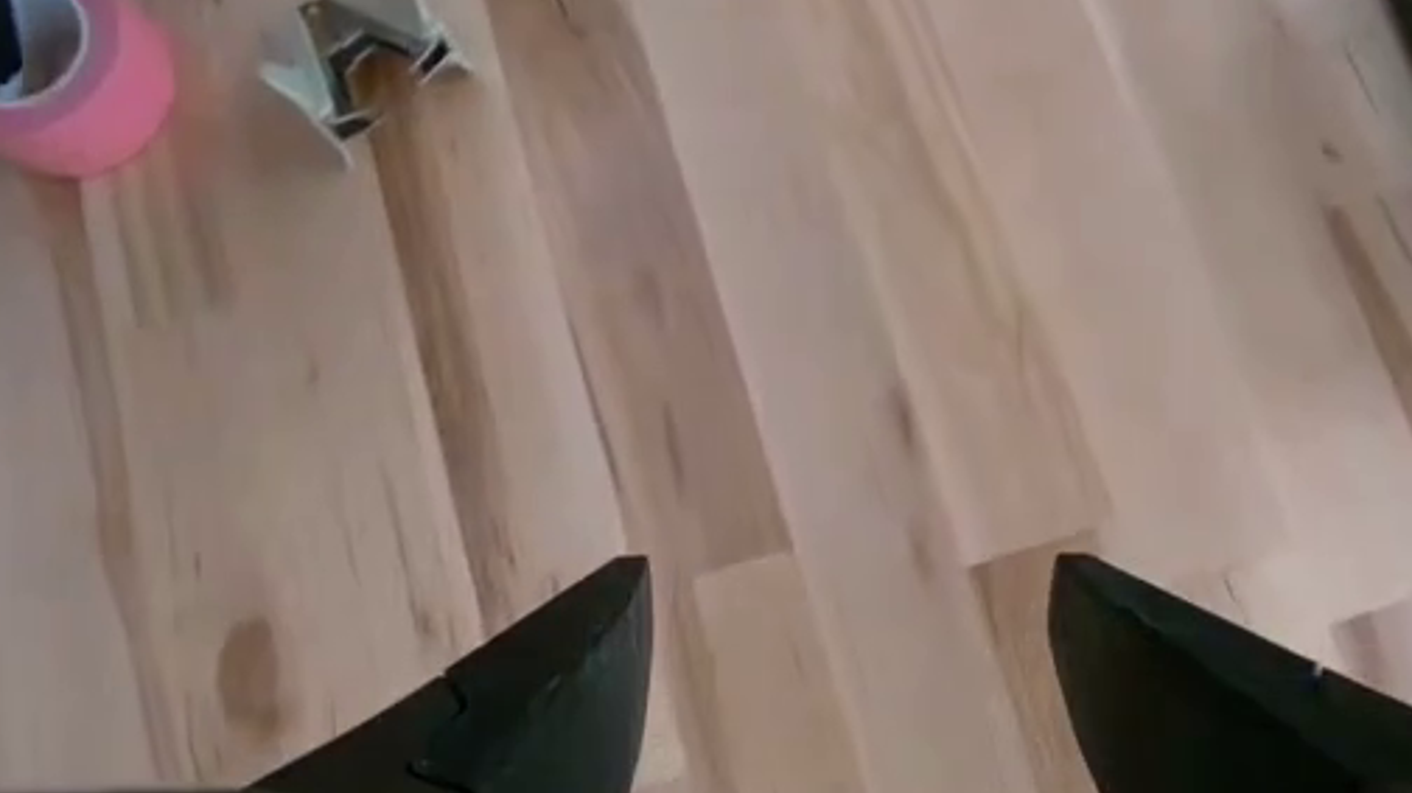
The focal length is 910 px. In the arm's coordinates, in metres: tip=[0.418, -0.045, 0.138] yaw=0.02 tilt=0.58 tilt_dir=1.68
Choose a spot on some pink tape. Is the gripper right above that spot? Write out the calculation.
Pink tape: pixel (74, 127)
Spot straight below the gripper: (845, 623)
Gap right in the picture ≈ -0.216 m
Gap up in the picture ≈ 0.135 m
Picture right, in the arm's axes = (cos(yaw), sin(yaw)) = (cos(0.02), sin(0.02)) = (1.000, 0.020)
Picture up, in the arm's axes = (-sin(yaw), cos(yaw)) = (-0.020, 1.000)
Move = gap right × picture right + gap up × picture up = -0.216 × (1.000, 0.020) + 0.135 × (-0.020, 1.000) = (-0.219, 0.131) m
New position = tip + move = (0.418, -0.045) + (-0.219, 0.131) = (0.199, 0.086) m
Distance to move = √((-0.219)² + 0.131²) = 0.255 m
Lined up (within 0.02 m)? 0.255 ≥ 0.02, so no
